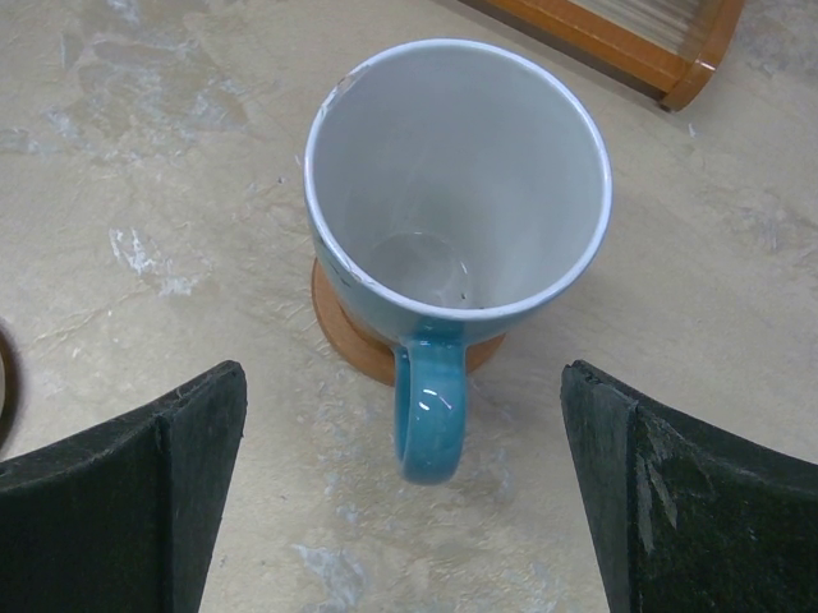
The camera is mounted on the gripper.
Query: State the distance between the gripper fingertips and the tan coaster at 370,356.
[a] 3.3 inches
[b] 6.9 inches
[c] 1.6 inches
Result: a
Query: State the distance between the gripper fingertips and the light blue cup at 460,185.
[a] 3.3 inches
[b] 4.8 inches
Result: a
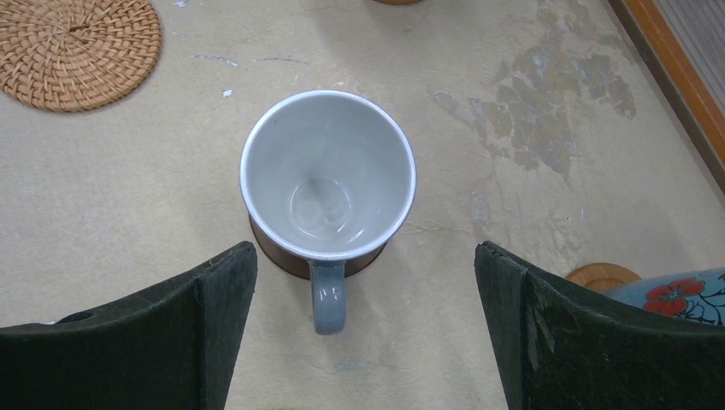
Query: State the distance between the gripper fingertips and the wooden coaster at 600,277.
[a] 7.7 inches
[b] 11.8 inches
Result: a
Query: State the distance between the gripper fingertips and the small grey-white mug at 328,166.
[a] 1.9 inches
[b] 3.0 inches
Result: b
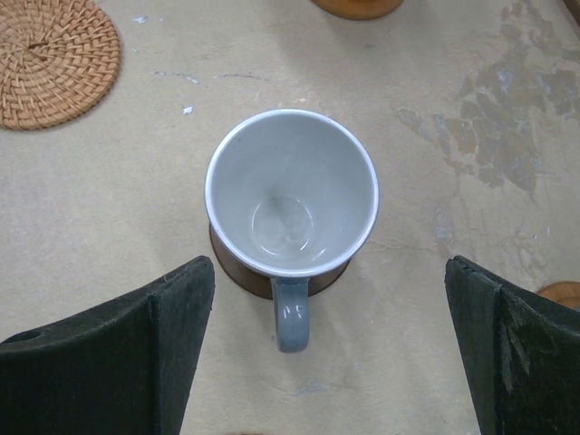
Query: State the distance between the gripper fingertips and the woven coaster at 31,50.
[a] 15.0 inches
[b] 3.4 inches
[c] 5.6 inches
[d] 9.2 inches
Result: d
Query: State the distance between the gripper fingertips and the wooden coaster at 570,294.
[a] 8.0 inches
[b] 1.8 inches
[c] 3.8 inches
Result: a
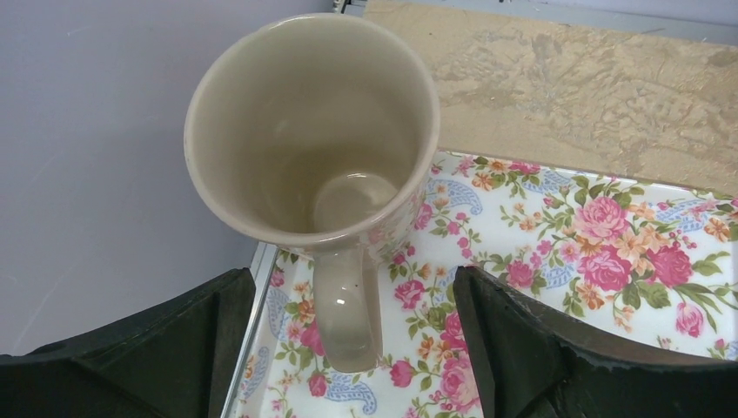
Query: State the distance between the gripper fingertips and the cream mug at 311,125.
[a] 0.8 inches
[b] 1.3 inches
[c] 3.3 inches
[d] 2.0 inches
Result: c
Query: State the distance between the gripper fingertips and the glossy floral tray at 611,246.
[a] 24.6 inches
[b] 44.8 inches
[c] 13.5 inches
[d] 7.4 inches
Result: d
